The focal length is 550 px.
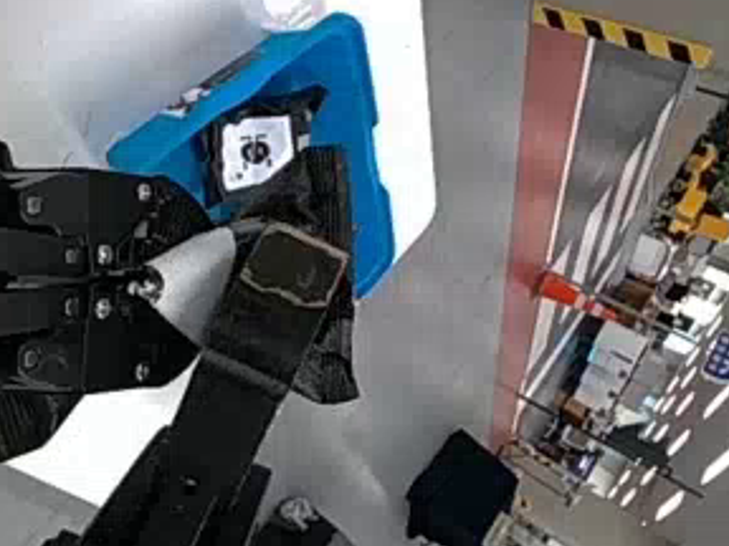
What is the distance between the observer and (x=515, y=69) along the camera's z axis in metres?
2.664

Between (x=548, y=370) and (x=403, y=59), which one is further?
(x=548, y=370)

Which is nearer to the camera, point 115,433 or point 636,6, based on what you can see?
point 115,433

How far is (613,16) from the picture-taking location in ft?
7.464

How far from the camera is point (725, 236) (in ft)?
27.626

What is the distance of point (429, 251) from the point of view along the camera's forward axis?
2816mm

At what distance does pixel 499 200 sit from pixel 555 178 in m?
0.916

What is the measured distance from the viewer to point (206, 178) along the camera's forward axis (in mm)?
474

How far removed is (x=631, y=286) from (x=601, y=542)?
3.901 metres

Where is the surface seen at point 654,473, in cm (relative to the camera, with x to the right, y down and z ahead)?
(372.1, 259.1, 682.5)

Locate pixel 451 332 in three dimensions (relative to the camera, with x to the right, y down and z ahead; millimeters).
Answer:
(588, 402, 3666)

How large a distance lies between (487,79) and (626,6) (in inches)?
24.51

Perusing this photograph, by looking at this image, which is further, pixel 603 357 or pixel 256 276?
pixel 603 357

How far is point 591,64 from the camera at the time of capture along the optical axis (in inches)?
136.47

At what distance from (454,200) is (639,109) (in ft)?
10.819

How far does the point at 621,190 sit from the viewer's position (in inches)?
237.74

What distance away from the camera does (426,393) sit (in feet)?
12.386
